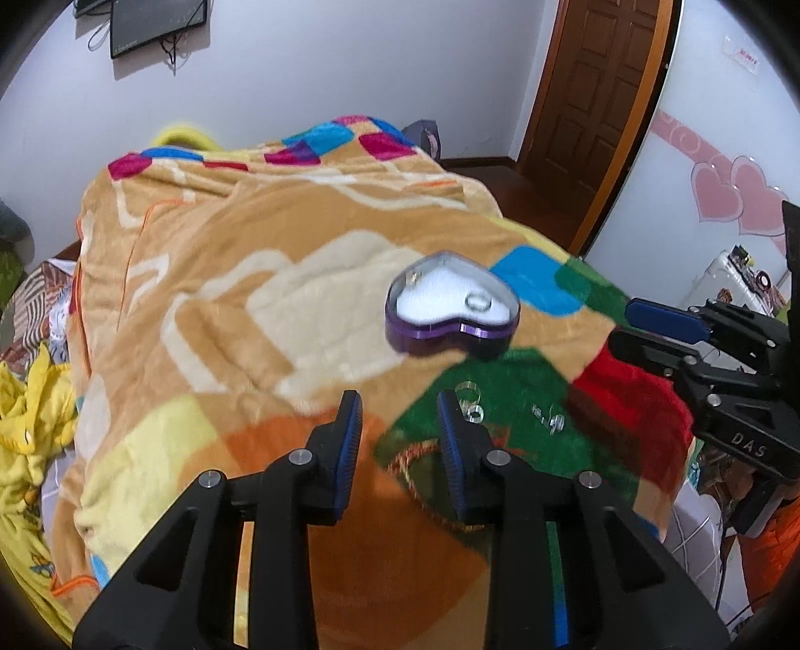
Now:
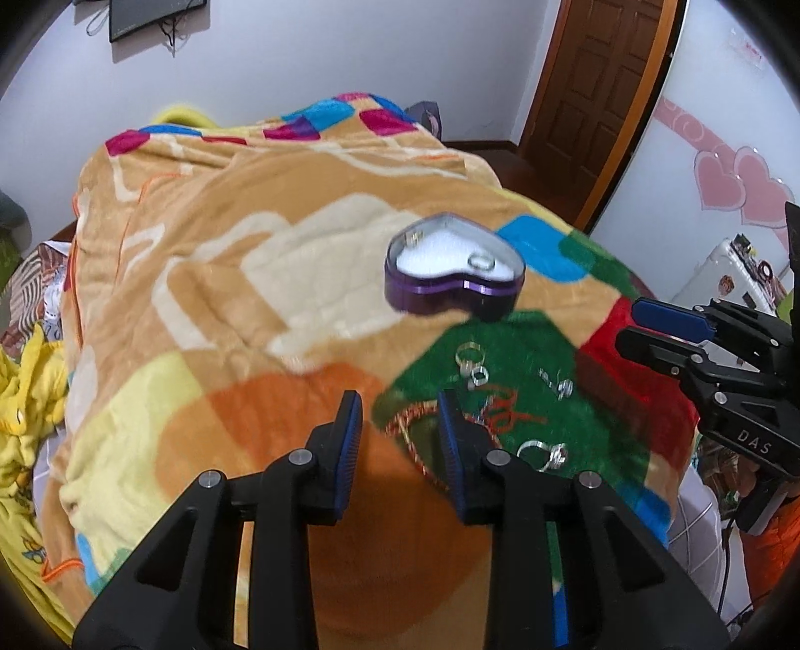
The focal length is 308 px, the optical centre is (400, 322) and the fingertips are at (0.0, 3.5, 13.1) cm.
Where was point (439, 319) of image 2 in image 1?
[437, 359]
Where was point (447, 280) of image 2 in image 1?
[444, 324]
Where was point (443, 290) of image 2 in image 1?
[441, 334]
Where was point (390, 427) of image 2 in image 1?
[392, 466]
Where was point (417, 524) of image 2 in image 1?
[416, 551]
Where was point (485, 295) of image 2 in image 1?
[480, 338]
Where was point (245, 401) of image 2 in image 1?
[257, 444]
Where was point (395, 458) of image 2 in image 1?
[396, 493]
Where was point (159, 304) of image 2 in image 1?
[168, 343]
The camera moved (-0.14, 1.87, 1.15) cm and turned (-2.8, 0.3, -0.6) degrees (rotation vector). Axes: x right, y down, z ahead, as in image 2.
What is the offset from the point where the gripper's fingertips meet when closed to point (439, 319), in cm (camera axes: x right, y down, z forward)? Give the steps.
Same point in image 1: (437, 359)
Lens distortion: small
Without the rotation = (437, 359) rotated by (2.8, -0.3, 0.6) degrees = (435, 344)
Parallax in y = 344 - 319 = 25 px
Pixels from centre = 344 - 322 = 22 px
Depth = (focal length * move down - pixels from centre * move ahead) / parallax = (308 * 1.87 - 22 * 1.15) / 25 = (575.96 - 25.3) / 25 = 550.66 / 25 = 22.0 cm
Right of the camera = (x - centre x) * depth / focal length = (439 - 400) * 22.0 / 308 = 2.8 cm
Down from the camera = (y - centre y) * depth / focal length = (319 - 322) * 22.0 / 308 = -0.2 cm
Offset = (right, down, depth) - fingertips = (2.8, -0.2, 22.0) - (0.0, 3.5, 13.1) = (2.8, -3.7, 8.9) cm
Between the fingers? no
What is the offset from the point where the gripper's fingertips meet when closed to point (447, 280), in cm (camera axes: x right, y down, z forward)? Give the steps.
Same point in image 1: (444, 324)
Lens distortion: small
Without the rotation = (444, 324) rotated by (2.8, -0.3, 0.6) degrees = (442, 309)
Parallax in y = 309 - 280 = 29 px
Pixels from centre = 309 - 322 = -13 px
Depth = (focal length * move down - pixels from centre * move ahead) / parallax = (308 * 1.87 - (-13) * 1.15) / 29 = (575.96 - (-14.95)) / 29 = 590.91 / 29 = 20.4 cm
Right of the camera = (x - centre x) * depth / focal length = (447 - 400) * 20.4 / 308 = 3.1 cm
Down from the camera = (y - centre y) * depth / focal length = (280 - 322) * 20.4 / 308 = -2.8 cm
Offset = (right, down, depth) - fingertips = (3.1, -2.8, 20.4) - (0.0, 3.5, 13.1) = (3.1, -6.3, 7.3) cm
Between the fingers? no
